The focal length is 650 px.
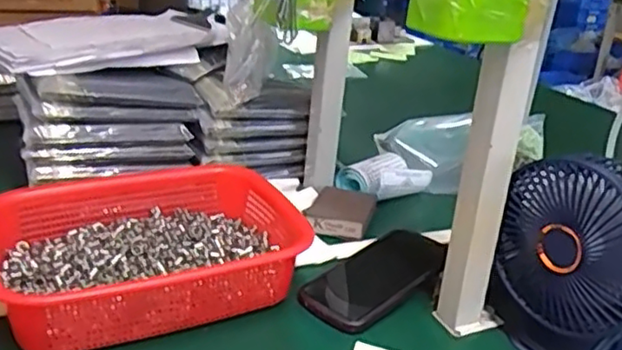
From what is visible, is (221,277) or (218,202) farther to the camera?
(218,202)

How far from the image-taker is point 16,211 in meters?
0.642

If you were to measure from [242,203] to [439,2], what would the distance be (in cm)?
36.4

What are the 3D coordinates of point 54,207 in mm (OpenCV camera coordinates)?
(-268, 33, 677)

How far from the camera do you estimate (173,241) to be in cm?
64.2

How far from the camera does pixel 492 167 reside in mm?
557

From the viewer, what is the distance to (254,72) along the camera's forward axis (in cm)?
83.4

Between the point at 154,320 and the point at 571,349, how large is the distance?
36.5cm

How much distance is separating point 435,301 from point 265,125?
0.322 meters

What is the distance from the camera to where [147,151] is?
79.0cm

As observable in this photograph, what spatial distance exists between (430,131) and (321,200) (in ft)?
0.903

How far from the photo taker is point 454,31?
466mm

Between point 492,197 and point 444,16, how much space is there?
182 mm

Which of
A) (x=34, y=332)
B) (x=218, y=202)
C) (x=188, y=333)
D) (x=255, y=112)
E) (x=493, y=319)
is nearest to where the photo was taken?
(x=34, y=332)

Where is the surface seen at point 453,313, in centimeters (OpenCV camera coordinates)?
(13.5, 13.1, 61.9)

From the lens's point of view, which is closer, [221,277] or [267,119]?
[221,277]

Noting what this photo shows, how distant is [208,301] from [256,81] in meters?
0.358

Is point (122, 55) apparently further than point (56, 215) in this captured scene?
Yes

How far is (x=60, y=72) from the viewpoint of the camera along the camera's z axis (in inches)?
29.32

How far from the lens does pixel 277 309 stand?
630 millimetres

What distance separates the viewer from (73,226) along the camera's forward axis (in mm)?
688

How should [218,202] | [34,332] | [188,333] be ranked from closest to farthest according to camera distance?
[34,332], [188,333], [218,202]

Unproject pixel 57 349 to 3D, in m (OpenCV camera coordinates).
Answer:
(-0.208, 0.144, 0.535)
